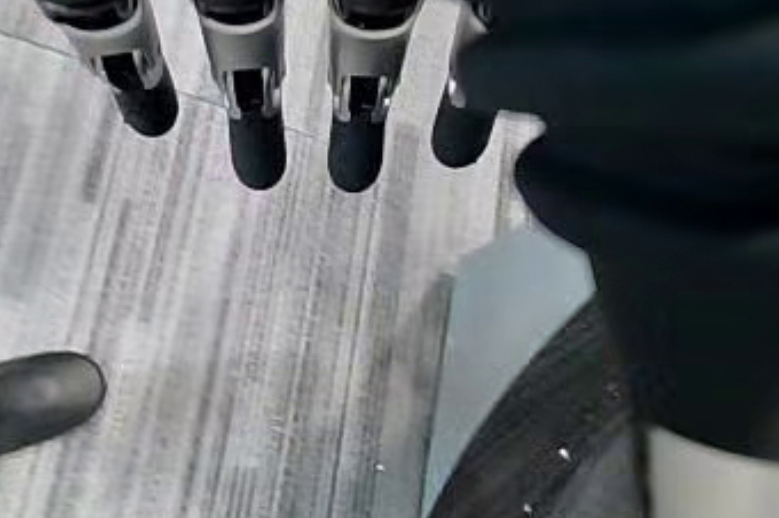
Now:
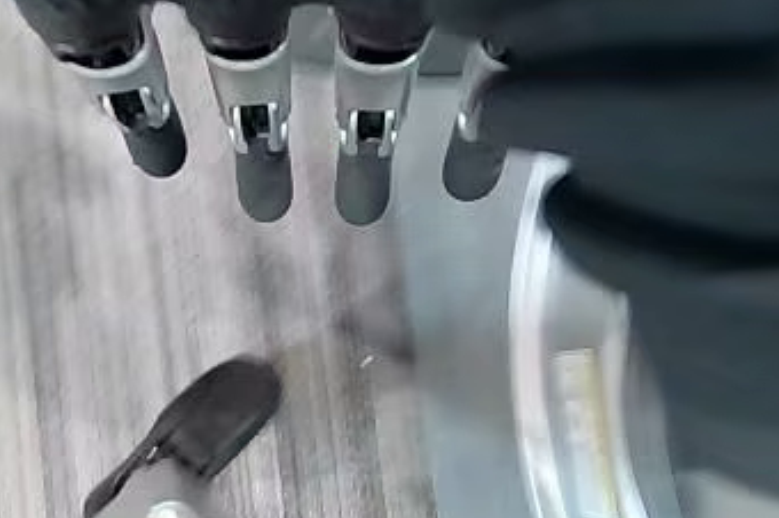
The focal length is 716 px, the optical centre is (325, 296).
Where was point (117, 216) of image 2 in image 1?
[207, 265]
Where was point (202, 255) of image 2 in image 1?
[270, 323]
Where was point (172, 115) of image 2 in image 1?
on the gripper
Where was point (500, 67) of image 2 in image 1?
on the gripper
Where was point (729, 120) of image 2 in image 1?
on the gripper
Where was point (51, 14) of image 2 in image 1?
on the gripper
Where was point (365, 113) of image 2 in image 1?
on the gripper
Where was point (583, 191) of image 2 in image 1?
on the gripper
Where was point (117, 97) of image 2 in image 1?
on the gripper
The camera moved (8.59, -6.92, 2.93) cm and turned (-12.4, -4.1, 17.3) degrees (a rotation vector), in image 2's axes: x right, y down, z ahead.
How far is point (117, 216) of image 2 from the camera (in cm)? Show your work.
In image 1: (207, 265)
Lens distortion: small
With the camera's turn undone = (207, 265) rotated by (12.4, 4.1, -17.3) degrees = (228, 139)
Shift in x = 228 - 117 = 111 px
Pixels from centre = 228 - 325 = -97 px
Depth = (focal length * move right - pixels from centre * move ahead) / shift = (716 * 8.59 - (-97) * 2.93) / 111 = (6150.44 - (-284.21)) / 111 = 6434.65 / 111 = 58.0 cm
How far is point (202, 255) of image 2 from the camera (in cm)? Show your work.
In image 1: (270, 323)
Lens distortion: small
With the camera's turn undone = (270, 323) rotated by (12.4, 4.1, -17.3) degrees = (308, 177)
Shift in x = 308 - 202 = 106 px
Pixels from centre = 308 - 325 = -17 px
Depth = (focal length * move right - pixels from centre * move ahead) / shift = (716 * 8.59 - (-17) * 2.93) / 106 = (6150.44 - (-49.81)) / 106 = 6200.25 / 106 = 58.5 cm
